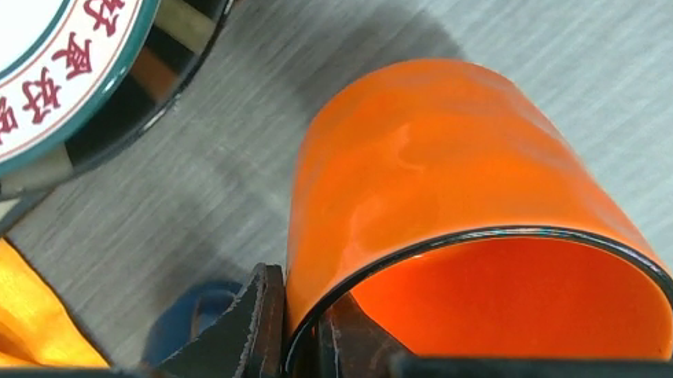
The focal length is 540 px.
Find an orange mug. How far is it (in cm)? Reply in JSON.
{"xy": [444, 205], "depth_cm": 9.9}
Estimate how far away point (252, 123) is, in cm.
21.1
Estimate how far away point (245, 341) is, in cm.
8.8
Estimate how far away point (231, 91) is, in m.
0.205
